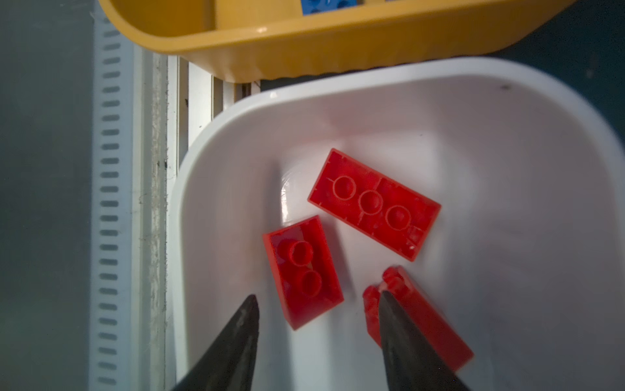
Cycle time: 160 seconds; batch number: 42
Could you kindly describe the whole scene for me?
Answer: A white container holds three red toy bricks, two of which show their hollow undersides. Part of a yellow container with something blue in it is visible at the top, and dark gripper fingers reach in from the bottom edge.
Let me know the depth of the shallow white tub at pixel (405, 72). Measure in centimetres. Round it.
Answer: 8 centimeters.
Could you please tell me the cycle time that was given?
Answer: The cycle time given is 160 seconds.
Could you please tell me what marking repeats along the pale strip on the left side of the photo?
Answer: The pale strip has a row of evenly spaced, darker rectangular slots running along it.
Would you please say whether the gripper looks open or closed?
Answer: It looks open.
